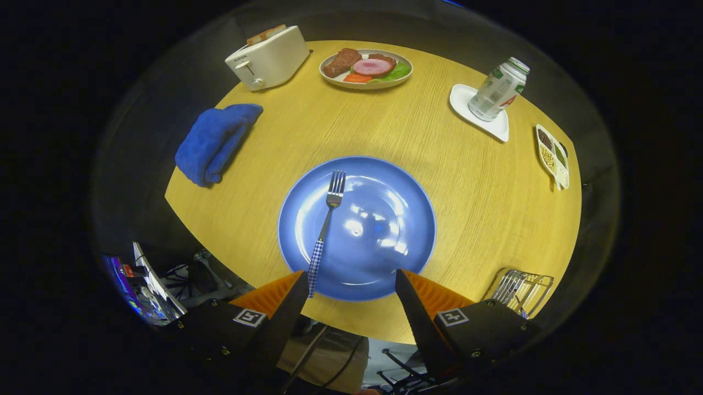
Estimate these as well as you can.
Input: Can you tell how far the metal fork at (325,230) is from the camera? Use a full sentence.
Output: In camera coordinates, the metal fork at (325,230) has a depth of 23.5 cm.
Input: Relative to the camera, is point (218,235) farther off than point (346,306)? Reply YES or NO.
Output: YES
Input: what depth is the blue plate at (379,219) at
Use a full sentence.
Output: The camera is separated from the blue plate at (379,219) by 23.6 cm.
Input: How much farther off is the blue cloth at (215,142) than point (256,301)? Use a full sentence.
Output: The depth gap between point (256,301) and the farther blue cloth at (215,142) is 14.2 cm.
